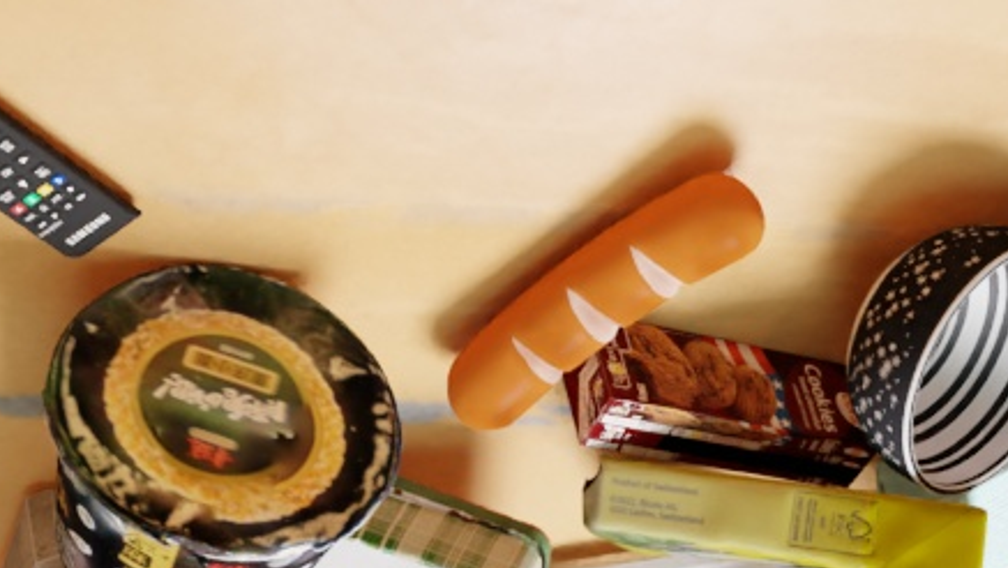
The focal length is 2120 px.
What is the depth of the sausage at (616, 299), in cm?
89.2
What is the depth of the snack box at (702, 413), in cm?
96.0
